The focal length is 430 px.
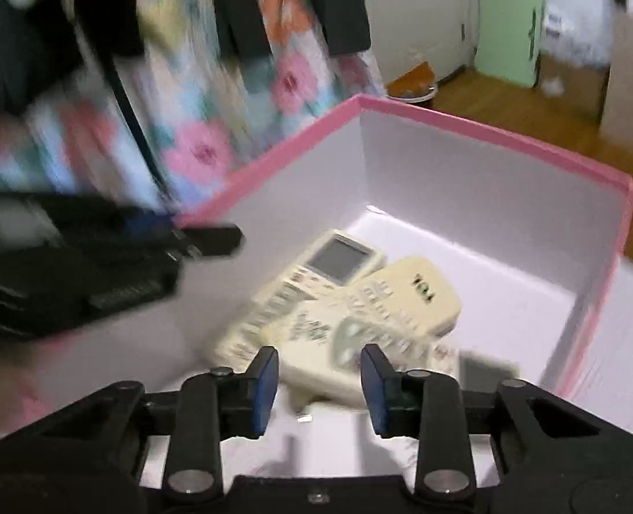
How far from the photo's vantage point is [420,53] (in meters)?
1.918

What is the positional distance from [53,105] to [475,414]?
0.873m

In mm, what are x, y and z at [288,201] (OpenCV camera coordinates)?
(-20, -39, 305)

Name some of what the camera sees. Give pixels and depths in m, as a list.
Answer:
- floral quilt (208, 88): 0.836 m
- remotes (353, 304): 0.262 m
- pink box (498, 142): 0.250 m

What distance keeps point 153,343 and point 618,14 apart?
195.9cm

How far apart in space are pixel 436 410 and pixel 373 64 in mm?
1234

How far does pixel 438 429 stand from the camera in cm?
7.2

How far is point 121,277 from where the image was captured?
0.160 m

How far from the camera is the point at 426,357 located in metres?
0.240

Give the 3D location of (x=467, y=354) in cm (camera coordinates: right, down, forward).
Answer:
(9.0, 5.8, 24.4)

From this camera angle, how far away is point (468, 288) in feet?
1.010

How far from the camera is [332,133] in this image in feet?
1.017

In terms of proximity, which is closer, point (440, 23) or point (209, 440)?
point (209, 440)

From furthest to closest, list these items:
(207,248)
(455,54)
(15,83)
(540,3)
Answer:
(455,54)
(540,3)
(15,83)
(207,248)

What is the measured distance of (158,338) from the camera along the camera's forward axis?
260 millimetres

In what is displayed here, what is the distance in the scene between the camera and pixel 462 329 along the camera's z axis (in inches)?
11.27

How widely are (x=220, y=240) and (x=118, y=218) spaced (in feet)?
0.198

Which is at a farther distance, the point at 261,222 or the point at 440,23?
the point at 440,23
